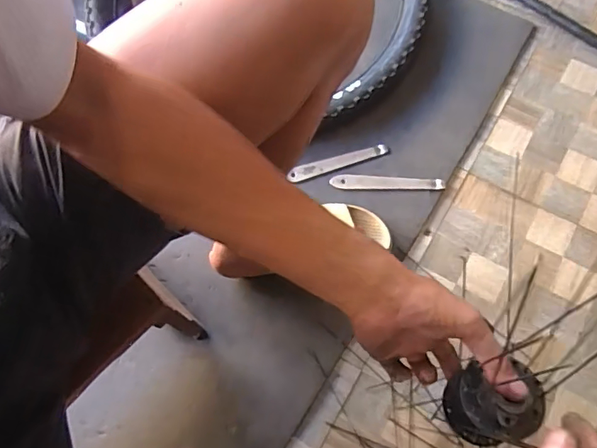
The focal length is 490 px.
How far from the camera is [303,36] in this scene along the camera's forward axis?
0.378 metres

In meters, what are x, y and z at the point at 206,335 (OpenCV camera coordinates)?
(-0.148, 0.179, 0.790)

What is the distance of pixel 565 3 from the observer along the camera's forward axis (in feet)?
3.460

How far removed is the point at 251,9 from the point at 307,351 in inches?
21.59

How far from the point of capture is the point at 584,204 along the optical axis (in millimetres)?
874

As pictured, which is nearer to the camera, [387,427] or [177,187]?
[177,187]

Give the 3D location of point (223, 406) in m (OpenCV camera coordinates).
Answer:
(-0.114, 0.279, 0.751)

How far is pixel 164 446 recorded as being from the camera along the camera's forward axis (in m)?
0.735

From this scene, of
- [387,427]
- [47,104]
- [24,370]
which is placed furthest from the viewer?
[387,427]

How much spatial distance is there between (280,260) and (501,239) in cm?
59.6

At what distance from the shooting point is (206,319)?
0.803 meters

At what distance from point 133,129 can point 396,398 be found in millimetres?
605

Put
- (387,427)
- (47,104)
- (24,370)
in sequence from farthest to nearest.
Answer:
(387,427), (24,370), (47,104)

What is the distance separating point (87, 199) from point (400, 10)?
0.782 m

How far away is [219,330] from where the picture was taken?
0.796 meters

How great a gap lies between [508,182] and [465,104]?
0.572ft

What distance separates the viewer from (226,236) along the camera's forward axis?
37.4 centimetres

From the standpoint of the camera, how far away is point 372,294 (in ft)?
1.267

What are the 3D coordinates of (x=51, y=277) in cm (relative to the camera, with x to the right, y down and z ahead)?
(-23.1, 5.0, 46.0)

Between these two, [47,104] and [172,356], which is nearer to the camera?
[47,104]

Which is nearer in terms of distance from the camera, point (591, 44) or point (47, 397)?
point (47, 397)

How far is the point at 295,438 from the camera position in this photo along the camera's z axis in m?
0.736

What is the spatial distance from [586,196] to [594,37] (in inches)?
14.69
